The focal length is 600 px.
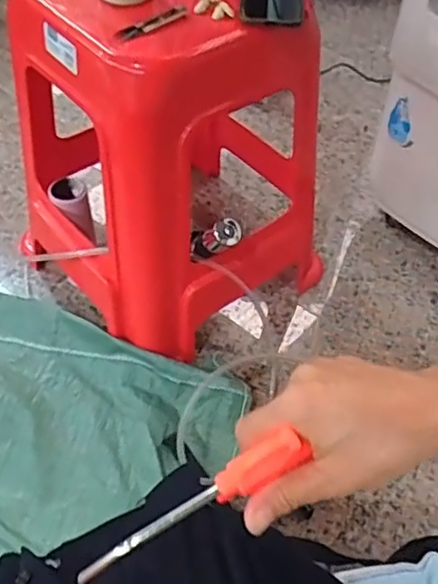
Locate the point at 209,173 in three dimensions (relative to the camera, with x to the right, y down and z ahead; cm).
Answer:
(-1.8, -24.3, 123.4)

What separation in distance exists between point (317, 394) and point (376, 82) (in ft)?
4.398

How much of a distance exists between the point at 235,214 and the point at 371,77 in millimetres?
600

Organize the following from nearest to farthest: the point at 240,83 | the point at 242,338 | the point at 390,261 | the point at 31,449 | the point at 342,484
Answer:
1. the point at 342,484
2. the point at 240,83
3. the point at 31,449
4. the point at 242,338
5. the point at 390,261

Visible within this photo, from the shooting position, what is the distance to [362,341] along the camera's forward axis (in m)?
1.014

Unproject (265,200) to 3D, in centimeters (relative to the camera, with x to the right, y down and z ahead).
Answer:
(9.5, -18.6, 122.1)

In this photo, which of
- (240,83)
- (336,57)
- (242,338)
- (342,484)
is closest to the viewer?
(342,484)

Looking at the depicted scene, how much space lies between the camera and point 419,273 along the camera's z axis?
1.118m

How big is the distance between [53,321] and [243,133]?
463 mm

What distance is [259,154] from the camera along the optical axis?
108.2 cm

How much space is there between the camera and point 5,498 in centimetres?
82.5

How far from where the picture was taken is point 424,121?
0.936 metres

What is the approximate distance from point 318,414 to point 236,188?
38.56 inches

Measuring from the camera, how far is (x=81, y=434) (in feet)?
2.927

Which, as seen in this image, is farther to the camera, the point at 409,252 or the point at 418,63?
the point at 409,252

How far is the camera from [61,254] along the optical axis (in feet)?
3.017

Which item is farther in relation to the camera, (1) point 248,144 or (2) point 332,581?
(1) point 248,144

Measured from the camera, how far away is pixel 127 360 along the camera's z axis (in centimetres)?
93.6

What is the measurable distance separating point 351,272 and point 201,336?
1.018 ft

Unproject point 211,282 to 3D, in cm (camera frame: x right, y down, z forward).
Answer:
(-1.1, -1.3, 86.4)

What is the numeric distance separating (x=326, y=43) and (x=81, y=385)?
1167 millimetres

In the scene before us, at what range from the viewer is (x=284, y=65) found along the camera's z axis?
0.747 meters

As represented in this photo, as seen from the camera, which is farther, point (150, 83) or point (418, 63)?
point (418, 63)
